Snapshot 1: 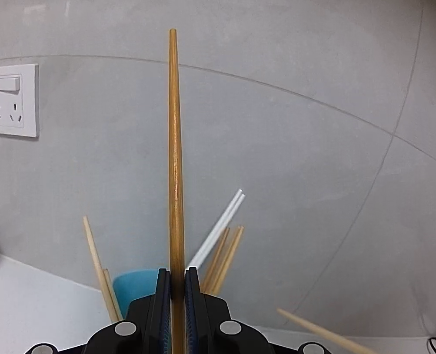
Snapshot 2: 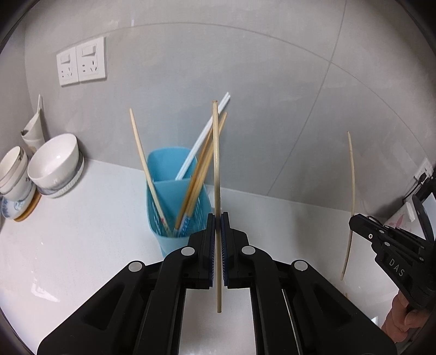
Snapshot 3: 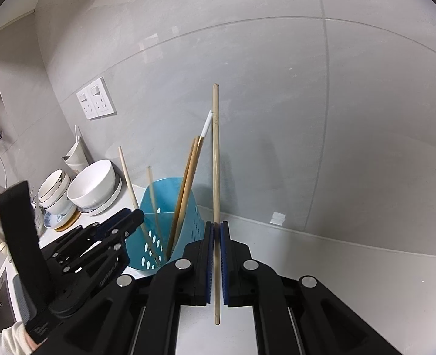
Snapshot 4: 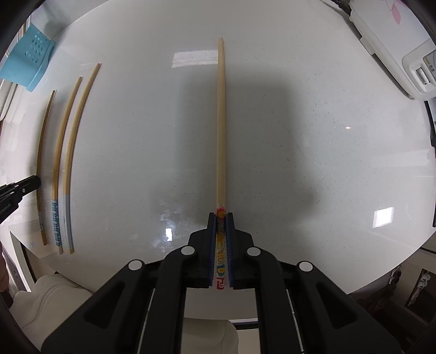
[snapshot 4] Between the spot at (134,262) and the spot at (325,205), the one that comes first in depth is the spot at (134,262).
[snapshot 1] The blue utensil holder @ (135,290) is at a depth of 266 mm.
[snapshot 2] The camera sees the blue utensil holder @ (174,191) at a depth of 266 mm.
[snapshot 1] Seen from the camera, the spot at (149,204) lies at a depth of 286 mm.
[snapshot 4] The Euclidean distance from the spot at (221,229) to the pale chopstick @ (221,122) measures 82 mm.
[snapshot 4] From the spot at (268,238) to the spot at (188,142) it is 103 mm.
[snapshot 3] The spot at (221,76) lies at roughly 198 mm from the camera.
